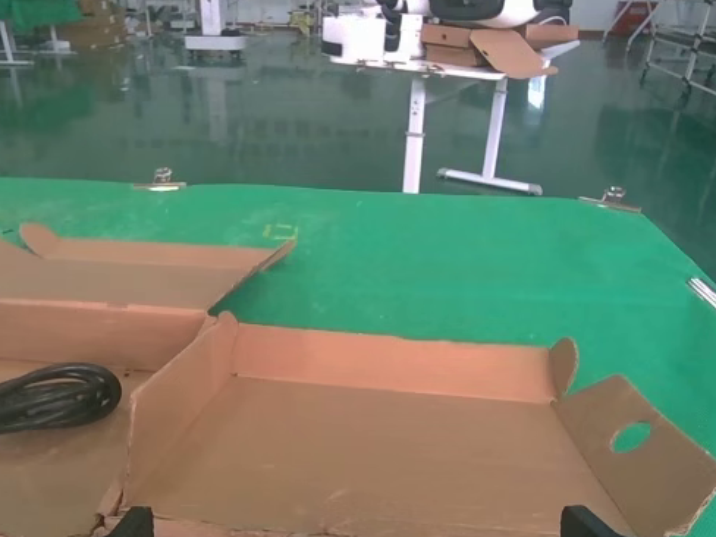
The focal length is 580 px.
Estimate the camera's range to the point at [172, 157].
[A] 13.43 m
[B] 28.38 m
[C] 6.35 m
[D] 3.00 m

D

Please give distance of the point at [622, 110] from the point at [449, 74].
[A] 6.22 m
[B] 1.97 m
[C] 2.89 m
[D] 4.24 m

C

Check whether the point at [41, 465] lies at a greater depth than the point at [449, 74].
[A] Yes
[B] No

B

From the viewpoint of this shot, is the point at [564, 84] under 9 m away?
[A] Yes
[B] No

A

